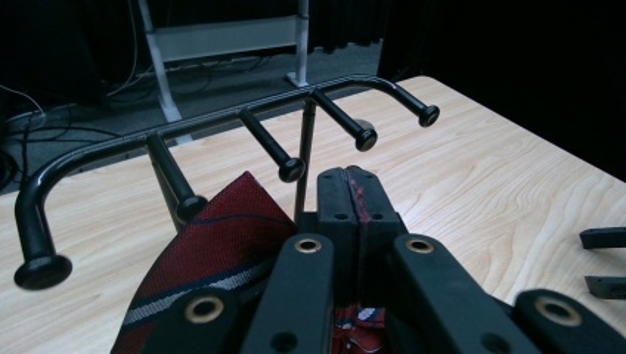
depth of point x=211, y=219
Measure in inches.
Approximately 3.7 inches

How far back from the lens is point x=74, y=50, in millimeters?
Approximately 1232 millimeters

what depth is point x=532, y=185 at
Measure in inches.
Approximately 16.8 inches

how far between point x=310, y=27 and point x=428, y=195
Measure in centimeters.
Approximately 206.0 centimeters

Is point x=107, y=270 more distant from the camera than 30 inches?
No

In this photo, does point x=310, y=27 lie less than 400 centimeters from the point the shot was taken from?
Yes

